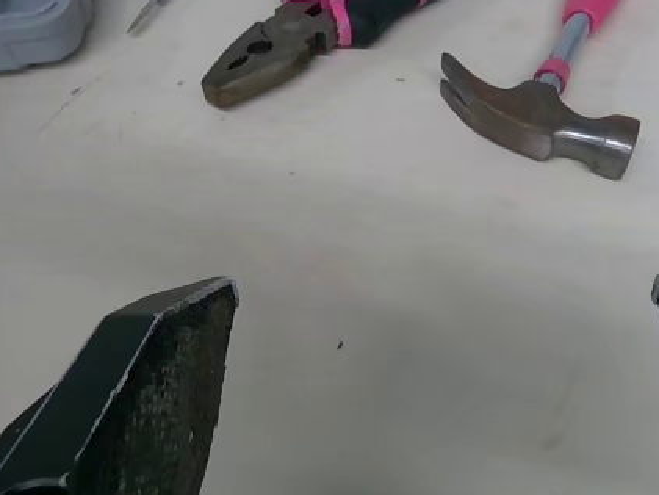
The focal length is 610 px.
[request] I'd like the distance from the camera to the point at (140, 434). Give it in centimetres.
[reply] 6.8
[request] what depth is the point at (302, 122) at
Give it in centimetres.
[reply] 22.0
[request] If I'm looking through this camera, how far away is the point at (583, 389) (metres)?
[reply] 0.145
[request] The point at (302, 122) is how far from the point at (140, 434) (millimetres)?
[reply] 165
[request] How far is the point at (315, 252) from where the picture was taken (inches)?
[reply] 7.2
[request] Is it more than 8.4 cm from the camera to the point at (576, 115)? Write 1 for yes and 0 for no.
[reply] 1
